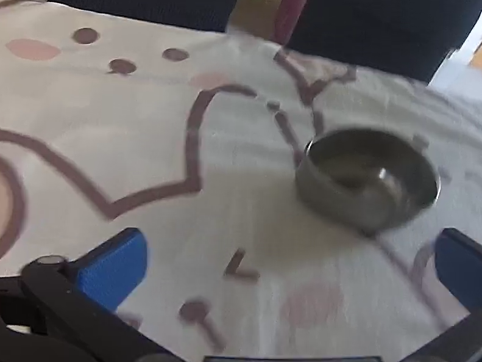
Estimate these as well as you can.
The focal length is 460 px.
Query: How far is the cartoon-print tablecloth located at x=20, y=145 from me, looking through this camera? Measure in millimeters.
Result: Roughly 289mm from the viewpoint.
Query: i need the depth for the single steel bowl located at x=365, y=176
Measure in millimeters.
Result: Around 383mm.
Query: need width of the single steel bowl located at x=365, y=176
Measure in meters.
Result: Maybe 0.106m.
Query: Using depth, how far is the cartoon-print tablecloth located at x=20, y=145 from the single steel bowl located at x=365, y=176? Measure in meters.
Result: Looks like 0.277m.
